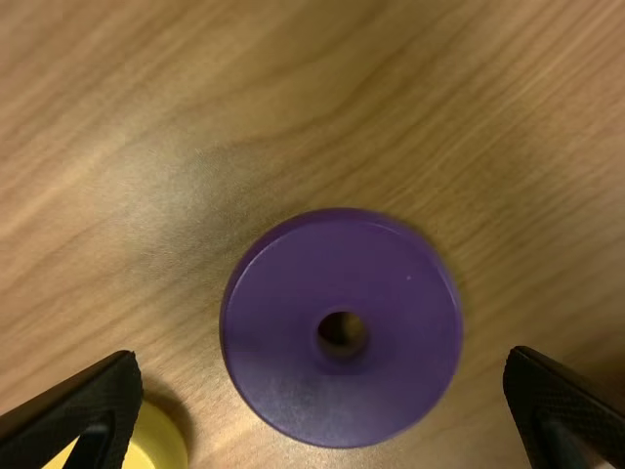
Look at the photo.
Taking depth into account, point (452,375) and point (337,40) are 0.114 m apart.
The estimated depth of point (337,40) from the camera is 0.126 m.
The depth of point (174,214) is 0.132 m.
Measured from the camera, point (452,375) is 0.117 m away.
In this image, the depth of point (454,92) is roughly 0.128 m.
